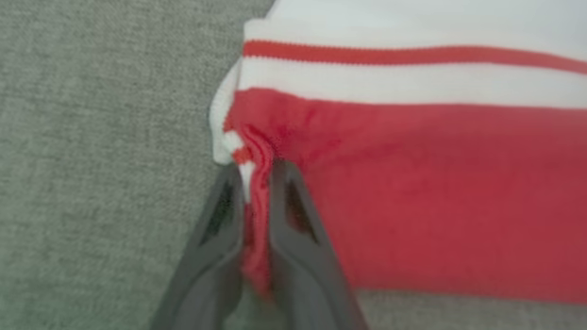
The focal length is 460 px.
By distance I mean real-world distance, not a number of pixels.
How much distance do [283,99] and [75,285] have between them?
0.059 m

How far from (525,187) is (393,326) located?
46 mm

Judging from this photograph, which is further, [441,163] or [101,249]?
[441,163]

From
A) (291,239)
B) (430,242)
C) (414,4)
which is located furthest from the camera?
(414,4)

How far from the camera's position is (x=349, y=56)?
0.115 metres

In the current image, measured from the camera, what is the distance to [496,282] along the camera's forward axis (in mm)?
105

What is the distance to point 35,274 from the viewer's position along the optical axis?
8.6 centimetres

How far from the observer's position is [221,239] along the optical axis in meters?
0.082

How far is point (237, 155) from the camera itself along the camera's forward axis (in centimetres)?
10.1

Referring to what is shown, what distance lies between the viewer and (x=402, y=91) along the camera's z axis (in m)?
0.113

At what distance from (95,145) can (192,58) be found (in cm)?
3.1

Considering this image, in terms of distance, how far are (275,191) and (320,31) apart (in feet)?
0.152

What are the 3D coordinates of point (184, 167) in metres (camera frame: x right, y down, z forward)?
(-0.024, 0.000, 0.100)

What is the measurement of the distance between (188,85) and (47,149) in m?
0.034

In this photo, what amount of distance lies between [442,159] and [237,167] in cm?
4.8

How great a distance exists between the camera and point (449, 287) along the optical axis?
4.07 inches

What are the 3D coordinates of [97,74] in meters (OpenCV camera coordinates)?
(-0.046, -0.021, 0.104)

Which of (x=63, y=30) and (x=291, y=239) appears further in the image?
(x=63, y=30)

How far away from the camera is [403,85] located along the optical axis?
0.374 ft

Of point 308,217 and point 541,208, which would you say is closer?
point 308,217

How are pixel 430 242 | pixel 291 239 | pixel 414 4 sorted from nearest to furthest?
pixel 291 239, pixel 430 242, pixel 414 4

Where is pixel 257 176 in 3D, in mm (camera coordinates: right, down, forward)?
(-8, 2, 97)

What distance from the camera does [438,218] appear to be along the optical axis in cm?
10.6
